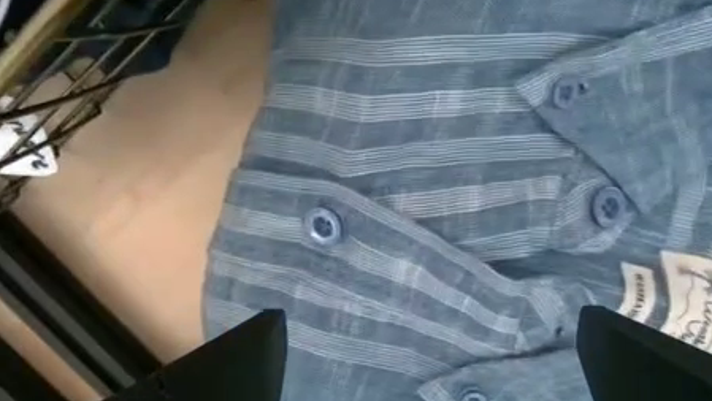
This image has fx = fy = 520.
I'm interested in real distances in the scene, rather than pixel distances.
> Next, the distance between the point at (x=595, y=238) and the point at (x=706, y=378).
88 mm
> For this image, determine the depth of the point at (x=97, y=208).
242 mm
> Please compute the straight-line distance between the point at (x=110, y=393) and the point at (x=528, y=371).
194 mm
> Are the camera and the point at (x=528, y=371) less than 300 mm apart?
yes
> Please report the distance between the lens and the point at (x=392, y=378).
166 mm
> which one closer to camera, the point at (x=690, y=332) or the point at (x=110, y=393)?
the point at (x=690, y=332)
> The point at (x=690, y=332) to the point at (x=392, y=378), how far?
99 mm
